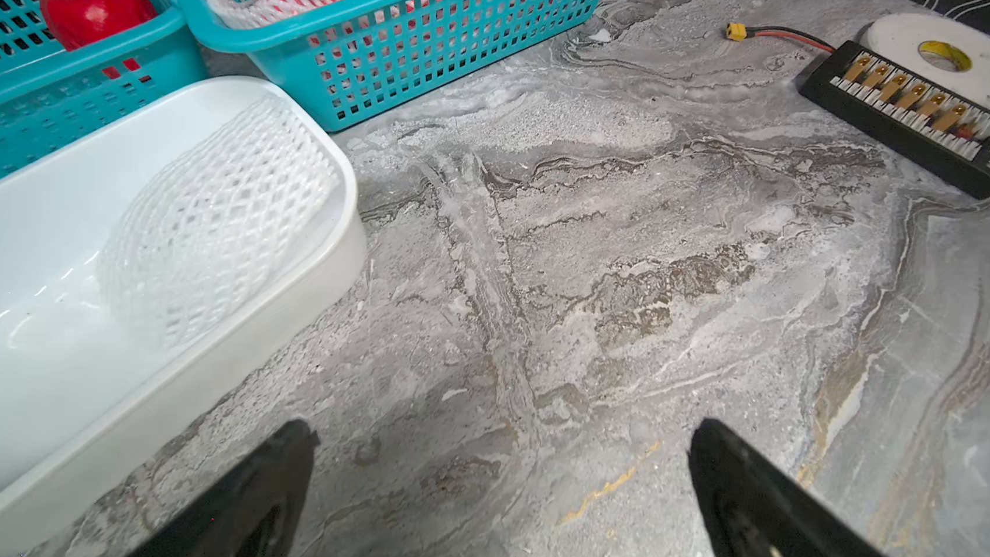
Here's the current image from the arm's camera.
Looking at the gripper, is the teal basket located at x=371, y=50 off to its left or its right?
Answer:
Left.
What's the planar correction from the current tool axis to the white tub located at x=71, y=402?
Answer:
Left by 24.1 cm, down by 9.3 cm.
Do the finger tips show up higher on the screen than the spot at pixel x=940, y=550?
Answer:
Yes.
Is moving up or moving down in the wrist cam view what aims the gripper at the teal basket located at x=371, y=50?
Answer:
Up.
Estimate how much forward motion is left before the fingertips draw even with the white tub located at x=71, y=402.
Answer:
Approx. 9.0 cm.
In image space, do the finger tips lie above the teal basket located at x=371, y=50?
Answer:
No.
